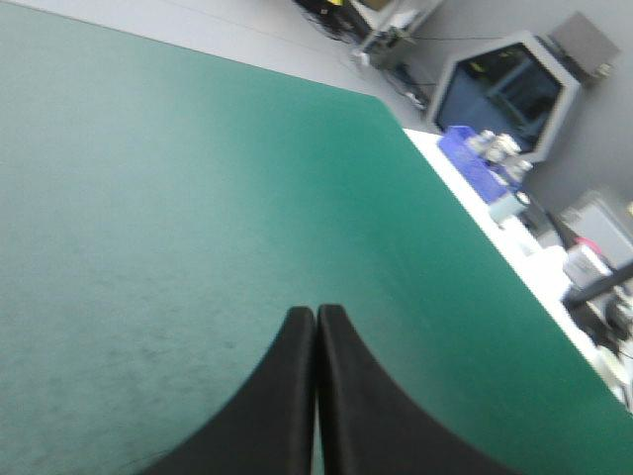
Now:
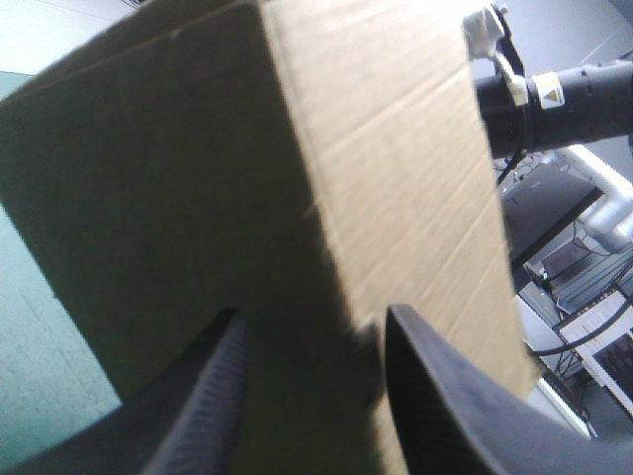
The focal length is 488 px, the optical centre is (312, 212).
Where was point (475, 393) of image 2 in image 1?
on the gripper
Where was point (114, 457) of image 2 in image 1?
on the gripper
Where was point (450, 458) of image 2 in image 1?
on the gripper
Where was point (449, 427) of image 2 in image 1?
on the gripper
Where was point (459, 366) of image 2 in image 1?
on the gripper
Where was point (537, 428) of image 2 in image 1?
on the gripper
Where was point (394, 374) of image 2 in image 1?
on the gripper
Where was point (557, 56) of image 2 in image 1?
out of view
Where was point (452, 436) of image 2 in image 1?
on the gripper
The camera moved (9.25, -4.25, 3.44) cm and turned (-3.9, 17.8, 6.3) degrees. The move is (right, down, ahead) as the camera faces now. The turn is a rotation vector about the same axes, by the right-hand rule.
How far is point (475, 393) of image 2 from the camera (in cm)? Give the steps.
In image 1: it moves with the camera, so can't triangulate
Estimated depth ≈ 7.9 cm
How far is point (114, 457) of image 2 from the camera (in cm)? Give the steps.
In image 1: it moves with the camera, so can't triangulate
Estimated depth ≈ 6.1 cm
